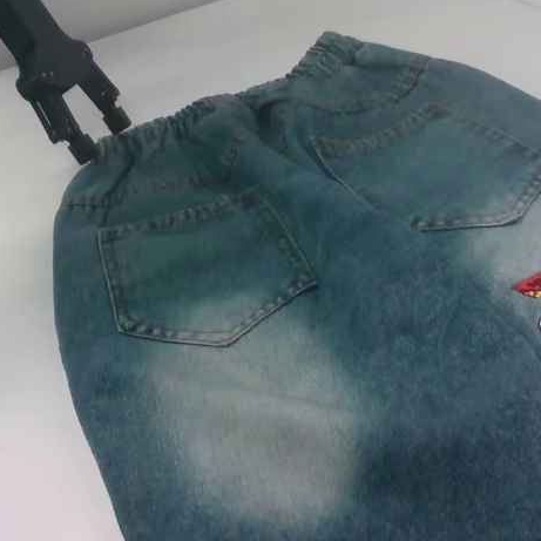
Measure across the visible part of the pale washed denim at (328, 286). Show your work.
Actual span: about 26.6 cm
Edges: (55, 286), (512, 286)
Apparent span = 512 - 55 = 457 px
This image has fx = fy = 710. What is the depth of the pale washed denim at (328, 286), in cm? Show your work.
Distance from the camera = focal length * actual span / apparent span = 710 * 26.6 / 457 = 41.3 cm
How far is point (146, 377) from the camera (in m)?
0.380
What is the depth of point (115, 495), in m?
0.326
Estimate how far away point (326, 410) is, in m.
0.336
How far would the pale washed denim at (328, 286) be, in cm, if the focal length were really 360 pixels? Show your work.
Distance from the camera = focal length * actual span / apparent span = 360 * 26.6 / 457 = 21.0 cm
